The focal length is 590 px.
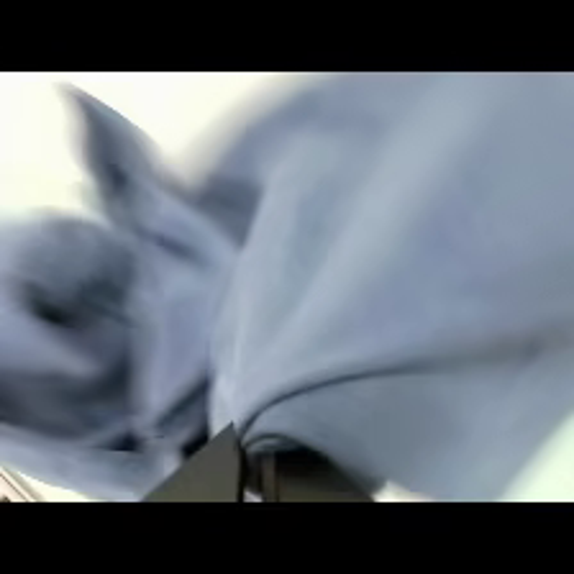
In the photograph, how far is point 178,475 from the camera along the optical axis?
144 mm

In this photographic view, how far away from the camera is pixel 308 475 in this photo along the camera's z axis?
145 mm
